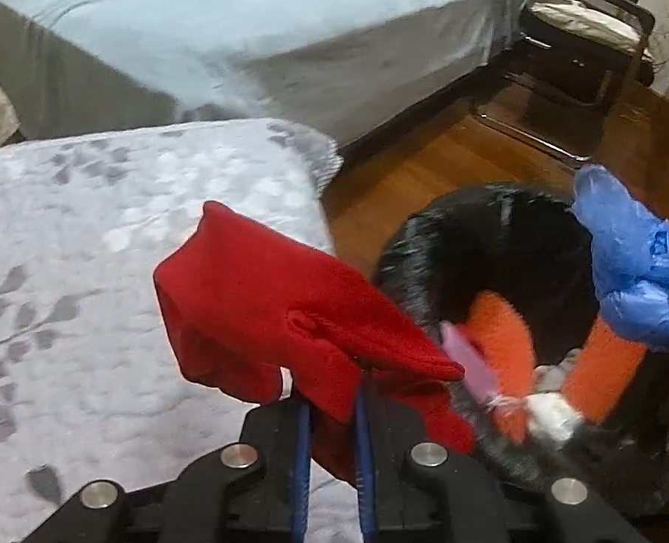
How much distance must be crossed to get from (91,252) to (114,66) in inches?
19.98

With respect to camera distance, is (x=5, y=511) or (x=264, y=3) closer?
(x=5, y=511)

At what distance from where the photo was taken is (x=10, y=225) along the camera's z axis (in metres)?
0.34

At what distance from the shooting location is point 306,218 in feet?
1.27

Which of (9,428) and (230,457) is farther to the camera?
(9,428)

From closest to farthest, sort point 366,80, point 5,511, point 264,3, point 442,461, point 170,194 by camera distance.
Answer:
point 442,461 → point 5,511 → point 170,194 → point 264,3 → point 366,80

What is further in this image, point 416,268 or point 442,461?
point 416,268

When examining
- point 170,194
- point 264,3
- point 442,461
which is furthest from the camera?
point 264,3

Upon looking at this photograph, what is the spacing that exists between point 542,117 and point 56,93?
5.460 ft

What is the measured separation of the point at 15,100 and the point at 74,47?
2.131ft

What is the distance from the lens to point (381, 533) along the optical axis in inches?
2.54

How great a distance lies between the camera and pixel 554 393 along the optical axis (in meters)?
0.41

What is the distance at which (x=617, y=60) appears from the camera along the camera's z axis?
1.10 m

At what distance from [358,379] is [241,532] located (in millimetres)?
47

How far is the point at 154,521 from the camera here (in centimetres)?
6.6

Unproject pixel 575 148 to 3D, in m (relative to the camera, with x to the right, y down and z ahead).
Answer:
(0.894, -0.444, 1.474)

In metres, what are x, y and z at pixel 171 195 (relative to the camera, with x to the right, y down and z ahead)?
(-0.146, -0.067, 0.387)

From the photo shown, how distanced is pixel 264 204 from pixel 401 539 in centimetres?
34.5

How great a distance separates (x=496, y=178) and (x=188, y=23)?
98.1 centimetres

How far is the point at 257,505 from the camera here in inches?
2.78

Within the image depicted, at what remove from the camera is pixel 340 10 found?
0.85 meters

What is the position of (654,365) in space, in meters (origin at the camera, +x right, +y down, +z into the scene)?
(0.335, 0.102, 0.385)

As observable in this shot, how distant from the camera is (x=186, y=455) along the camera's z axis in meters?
0.26
